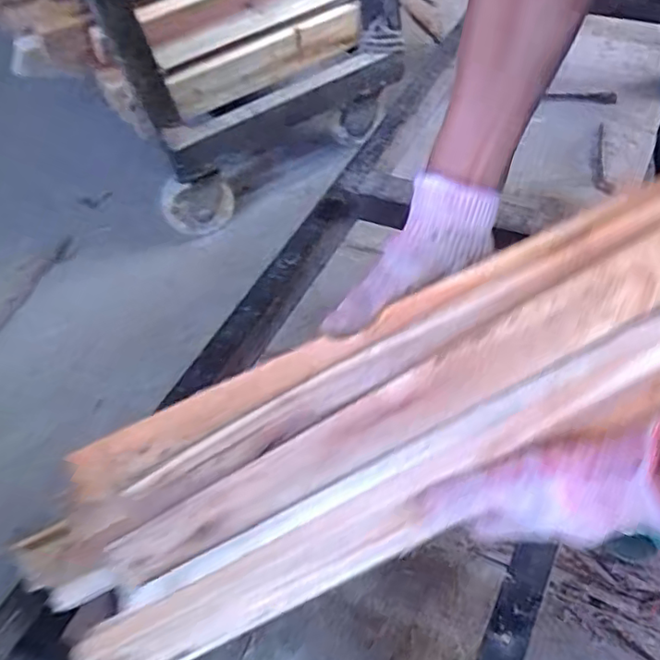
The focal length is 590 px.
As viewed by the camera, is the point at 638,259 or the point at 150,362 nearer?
the point at 638,259

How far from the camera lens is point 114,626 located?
0.41 meters

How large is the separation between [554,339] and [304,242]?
1.522ft

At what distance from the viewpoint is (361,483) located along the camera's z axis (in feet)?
1.22

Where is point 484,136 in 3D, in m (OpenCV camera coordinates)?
(0.110, -0.134, 0.399)

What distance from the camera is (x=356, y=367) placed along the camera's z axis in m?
0.42

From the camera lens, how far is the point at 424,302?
415 millimetres

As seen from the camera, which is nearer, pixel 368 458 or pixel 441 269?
pixel 368 458

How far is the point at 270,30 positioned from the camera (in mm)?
931

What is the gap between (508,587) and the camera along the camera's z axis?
1.553ft

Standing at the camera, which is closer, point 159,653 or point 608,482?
point 608,482

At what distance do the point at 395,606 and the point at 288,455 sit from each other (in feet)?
1.19

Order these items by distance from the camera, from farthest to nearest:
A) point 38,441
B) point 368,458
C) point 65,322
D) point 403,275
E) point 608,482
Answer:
point 65,322 → point 38,441 → point 403,275 → point 368,458 → point 608,482

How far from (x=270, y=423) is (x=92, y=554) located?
0.20 meters

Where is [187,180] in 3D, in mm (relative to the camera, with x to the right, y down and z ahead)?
(-212, -234, 994)

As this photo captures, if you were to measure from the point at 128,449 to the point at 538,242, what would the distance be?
33.9 centimetres

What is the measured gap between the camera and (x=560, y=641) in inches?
23.65

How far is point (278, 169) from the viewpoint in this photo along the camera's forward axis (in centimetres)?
116.6

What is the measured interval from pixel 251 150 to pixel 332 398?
2.805ft

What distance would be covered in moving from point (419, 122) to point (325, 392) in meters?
0.63

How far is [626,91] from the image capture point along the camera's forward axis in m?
1.11

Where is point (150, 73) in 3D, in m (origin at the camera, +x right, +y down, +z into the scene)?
(-0.229, -0.344, 0.859)

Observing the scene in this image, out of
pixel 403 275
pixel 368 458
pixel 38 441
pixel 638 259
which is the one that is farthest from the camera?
pixel 38 441
